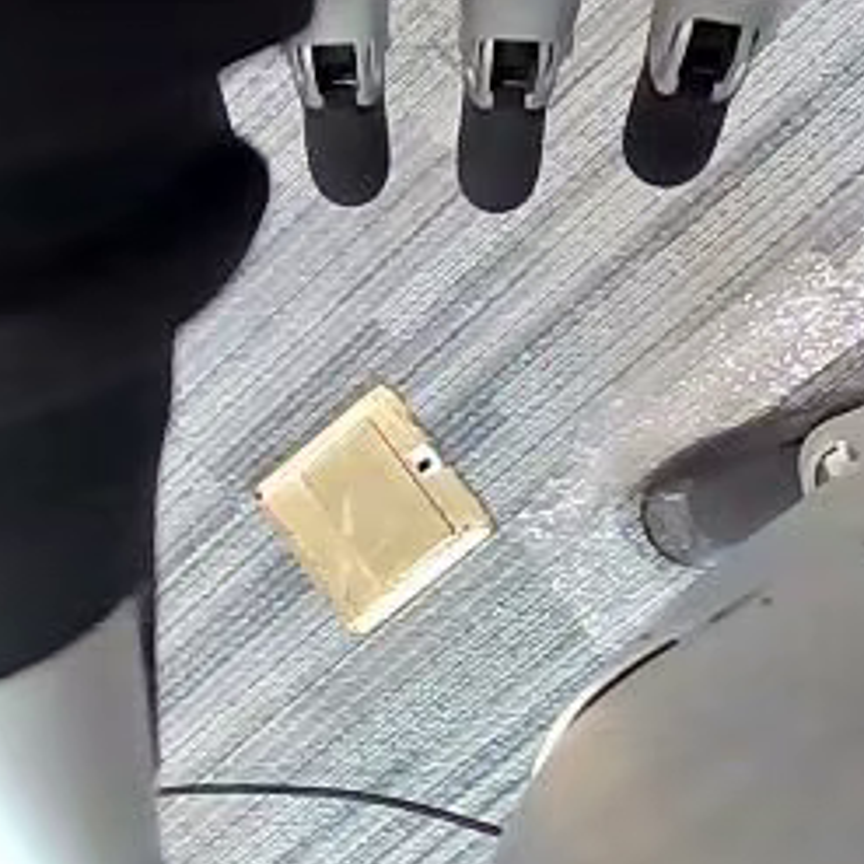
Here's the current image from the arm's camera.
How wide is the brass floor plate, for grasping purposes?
Looks like 10.5 cm.
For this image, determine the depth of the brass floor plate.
About 62.0 cm from the camera.
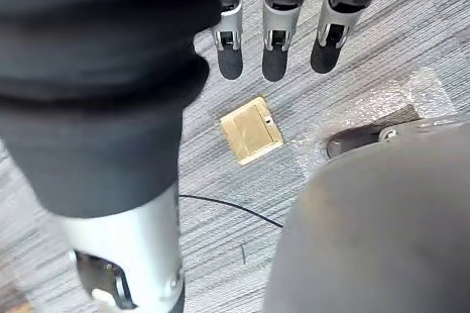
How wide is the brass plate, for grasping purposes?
Looks like 10.8 cm.
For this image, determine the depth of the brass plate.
About 63.2 cm from the camera.
